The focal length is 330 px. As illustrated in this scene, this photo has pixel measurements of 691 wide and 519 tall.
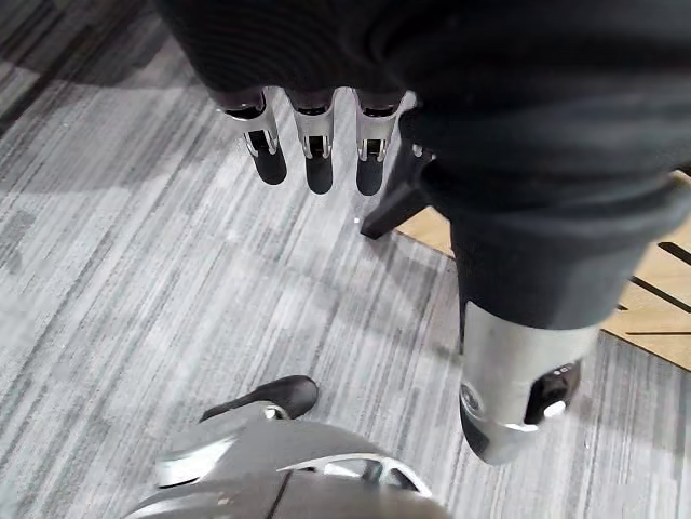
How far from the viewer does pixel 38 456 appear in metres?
0.47

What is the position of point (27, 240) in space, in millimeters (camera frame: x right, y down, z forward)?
(-536, -48, 533)

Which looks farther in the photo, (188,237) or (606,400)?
(606,400)

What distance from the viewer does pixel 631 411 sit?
2.670 feet

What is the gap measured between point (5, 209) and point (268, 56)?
71.9cm

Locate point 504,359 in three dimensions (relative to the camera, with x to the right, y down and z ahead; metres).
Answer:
(0.040, 0.024, 0.088)

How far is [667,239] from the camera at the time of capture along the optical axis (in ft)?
1.40

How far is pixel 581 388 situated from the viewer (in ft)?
2.57

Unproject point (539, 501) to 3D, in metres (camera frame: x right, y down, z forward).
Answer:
(0.391, 0.490, 0.693)

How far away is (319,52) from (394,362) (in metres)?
0.64

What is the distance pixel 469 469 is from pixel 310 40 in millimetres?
778

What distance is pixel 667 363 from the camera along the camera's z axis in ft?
2.89

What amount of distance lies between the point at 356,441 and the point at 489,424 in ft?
0.27

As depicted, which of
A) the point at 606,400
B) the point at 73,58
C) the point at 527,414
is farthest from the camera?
the point at 606,400

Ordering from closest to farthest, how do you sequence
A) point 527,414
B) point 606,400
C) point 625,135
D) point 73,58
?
point 625,135
point 527,414
point 73,58
point 606,400

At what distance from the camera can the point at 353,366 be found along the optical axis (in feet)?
2.08

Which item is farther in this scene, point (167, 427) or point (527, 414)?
point (167, 427)

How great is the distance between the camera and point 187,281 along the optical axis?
585 mm

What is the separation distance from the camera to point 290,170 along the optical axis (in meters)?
0.68

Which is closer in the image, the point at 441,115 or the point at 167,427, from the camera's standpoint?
the point at 441,115

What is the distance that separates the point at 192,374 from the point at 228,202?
31.9cm

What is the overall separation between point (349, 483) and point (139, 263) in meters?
0.59

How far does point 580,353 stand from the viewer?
0.08 metres
